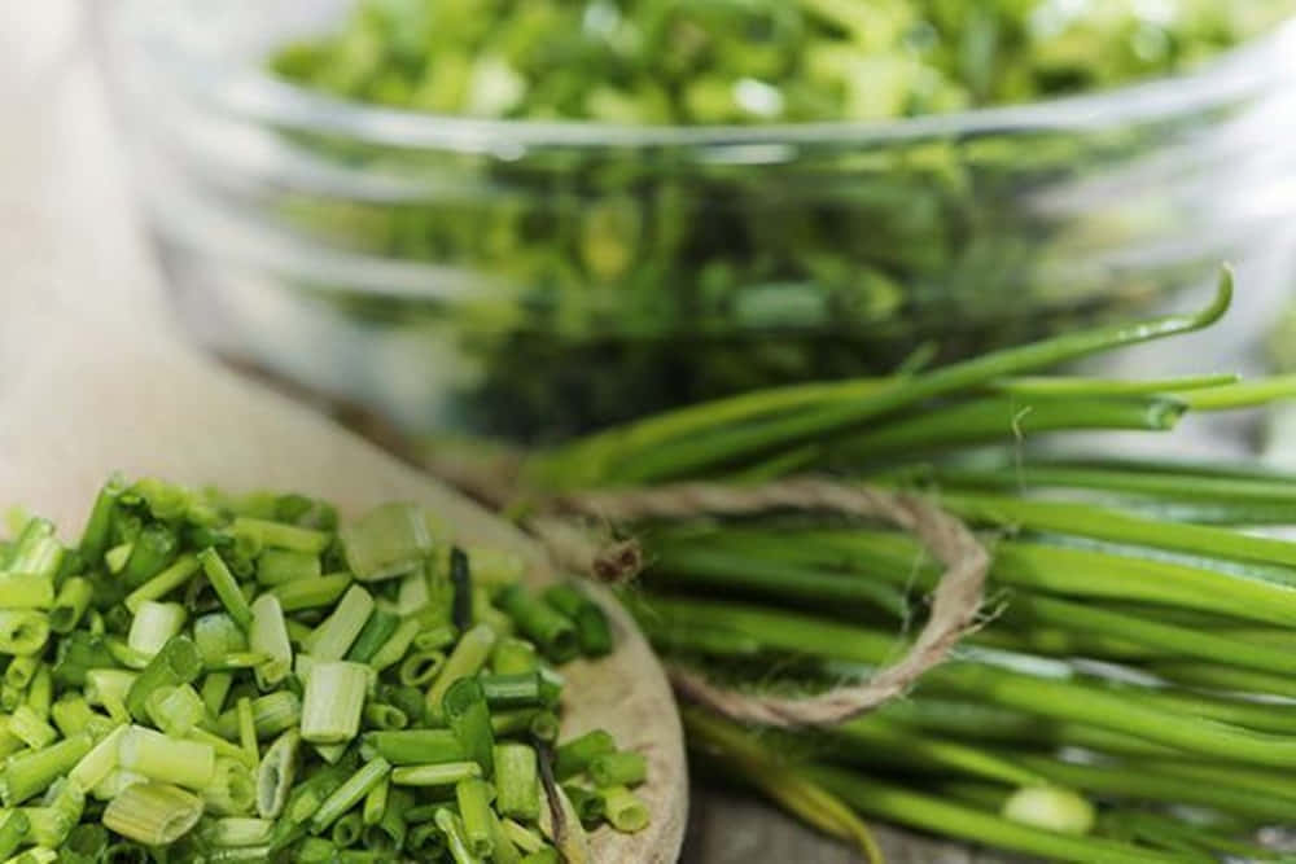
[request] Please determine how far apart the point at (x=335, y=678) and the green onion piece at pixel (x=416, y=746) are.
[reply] about 1.1 centimeters
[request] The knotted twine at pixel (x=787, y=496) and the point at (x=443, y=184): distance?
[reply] about 8.0 centimeters
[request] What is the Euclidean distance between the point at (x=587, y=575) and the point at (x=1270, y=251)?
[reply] about 13.8 centimeters
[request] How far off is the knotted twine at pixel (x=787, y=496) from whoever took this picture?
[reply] about 33.0 centimeters
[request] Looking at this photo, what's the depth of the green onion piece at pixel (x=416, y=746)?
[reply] about 28.5 centimeters
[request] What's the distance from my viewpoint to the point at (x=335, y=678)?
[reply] about 28.7 centimeters
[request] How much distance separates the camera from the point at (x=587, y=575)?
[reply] about 33.1 centimeters
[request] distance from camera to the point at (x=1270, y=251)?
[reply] about 41.9 centimeters
